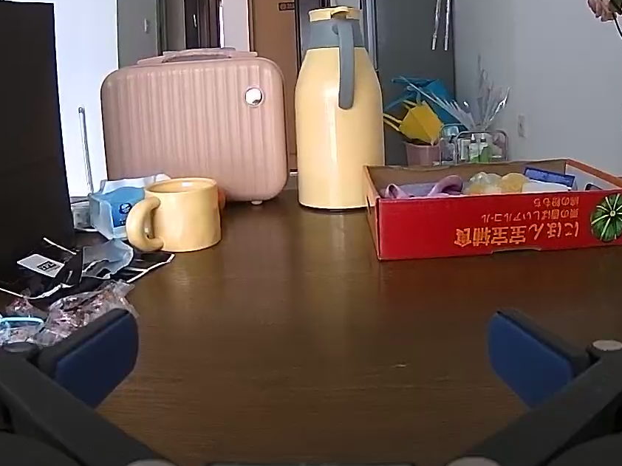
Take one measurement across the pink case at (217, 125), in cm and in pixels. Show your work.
Physical size ≈ 30.0 cm
Endpoints: (103, 132), (284, 122)
Size in pixels = √((284 − 103)² + (132 − 122)²) = 181 px
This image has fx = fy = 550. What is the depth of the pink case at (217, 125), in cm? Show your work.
Distance from the camera = focal length × physical size / size in pixels = 550 × 30.0 / 181 = 91.2 cm
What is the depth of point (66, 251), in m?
0.64
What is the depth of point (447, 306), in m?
0.48
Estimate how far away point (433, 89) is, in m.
3.02
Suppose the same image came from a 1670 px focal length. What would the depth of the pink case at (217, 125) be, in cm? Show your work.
Distance from the camera = focal length × physical size / size in pixels = 1670 × 30.0 / 181 = 276.8 cm
